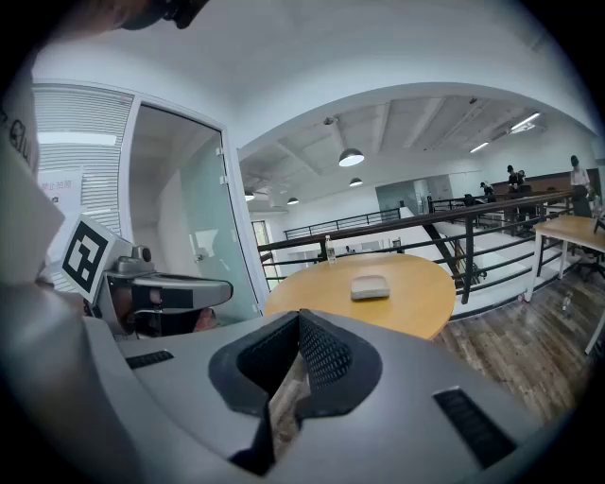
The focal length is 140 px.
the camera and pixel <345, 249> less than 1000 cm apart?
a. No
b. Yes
b. Yes
